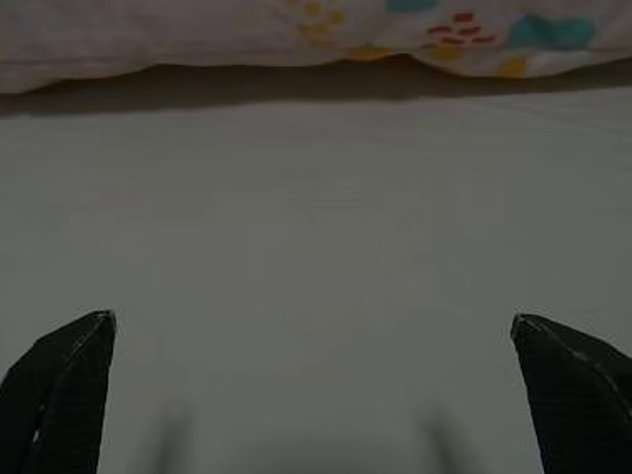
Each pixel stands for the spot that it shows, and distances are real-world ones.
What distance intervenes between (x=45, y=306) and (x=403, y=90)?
0.168 metres

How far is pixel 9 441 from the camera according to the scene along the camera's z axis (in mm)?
71

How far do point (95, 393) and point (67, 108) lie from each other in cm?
20.7

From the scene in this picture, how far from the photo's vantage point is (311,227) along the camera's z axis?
24.1 cm

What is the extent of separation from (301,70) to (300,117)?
0.097ft

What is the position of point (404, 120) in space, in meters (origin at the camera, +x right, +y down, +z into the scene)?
(0.036, -0.047, 0.277)

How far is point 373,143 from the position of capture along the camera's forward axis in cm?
26.8

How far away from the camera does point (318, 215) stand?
0.802ft

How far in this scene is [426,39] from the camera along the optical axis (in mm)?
256

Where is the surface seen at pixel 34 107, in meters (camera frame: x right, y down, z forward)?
(-0.120, -0.055, 0.274)

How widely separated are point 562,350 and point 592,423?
0.042 ft

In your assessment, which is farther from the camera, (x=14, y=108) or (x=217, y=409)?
(x=14, y=108)

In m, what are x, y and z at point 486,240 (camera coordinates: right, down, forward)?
(0.059, 0.001, 0.240)

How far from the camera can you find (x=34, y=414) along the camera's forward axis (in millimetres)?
75

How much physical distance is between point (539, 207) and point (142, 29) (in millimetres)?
159

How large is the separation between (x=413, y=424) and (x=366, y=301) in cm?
4.4

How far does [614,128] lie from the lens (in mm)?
279

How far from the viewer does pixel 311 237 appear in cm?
23.8

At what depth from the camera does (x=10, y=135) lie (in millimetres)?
264

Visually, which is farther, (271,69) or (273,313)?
(271,69)

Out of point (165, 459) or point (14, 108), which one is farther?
point (14, 108)
